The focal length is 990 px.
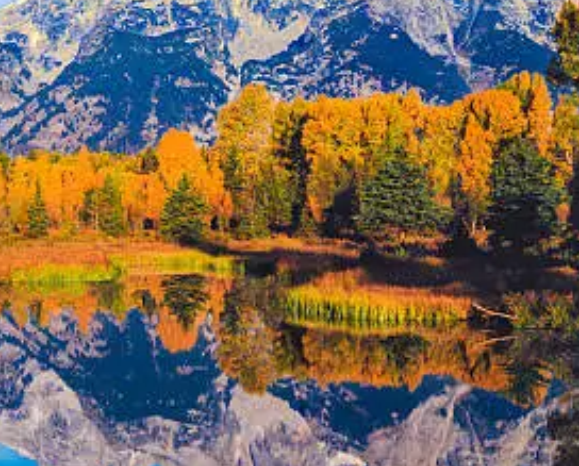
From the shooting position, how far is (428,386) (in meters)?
24.8

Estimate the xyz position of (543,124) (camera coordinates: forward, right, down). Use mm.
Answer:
(74482, 18268, -7798)

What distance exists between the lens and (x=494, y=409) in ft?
71.8

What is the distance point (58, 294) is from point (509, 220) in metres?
24.0

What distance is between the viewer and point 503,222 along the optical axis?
5353 cm

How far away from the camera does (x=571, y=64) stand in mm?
51462

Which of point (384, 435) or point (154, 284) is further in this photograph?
point (154, 284)

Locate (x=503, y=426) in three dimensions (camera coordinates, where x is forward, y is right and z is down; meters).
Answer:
(20.28, 4.25, 3.90)

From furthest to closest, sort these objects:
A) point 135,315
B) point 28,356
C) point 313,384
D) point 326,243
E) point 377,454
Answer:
point 326,243
point 135,315
point 28,356
point 313,384
point 377,454

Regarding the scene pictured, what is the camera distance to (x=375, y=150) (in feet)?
255

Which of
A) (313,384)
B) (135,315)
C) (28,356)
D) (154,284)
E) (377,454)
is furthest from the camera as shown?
(154,284)

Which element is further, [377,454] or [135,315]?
[135,315]

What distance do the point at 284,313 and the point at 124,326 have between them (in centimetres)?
666

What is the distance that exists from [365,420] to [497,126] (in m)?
56.7

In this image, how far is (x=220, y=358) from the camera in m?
30.1

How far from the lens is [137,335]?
1416 inches

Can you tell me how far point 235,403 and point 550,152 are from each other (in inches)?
1944

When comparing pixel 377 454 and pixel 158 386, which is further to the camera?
pixel 158 386

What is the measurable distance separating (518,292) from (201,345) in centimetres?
1313

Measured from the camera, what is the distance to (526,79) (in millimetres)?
77773

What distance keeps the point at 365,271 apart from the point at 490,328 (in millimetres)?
12387

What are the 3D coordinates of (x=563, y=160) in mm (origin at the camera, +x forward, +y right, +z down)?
(63345, 16704, -4396)

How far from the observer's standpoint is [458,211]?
75462 millimetres
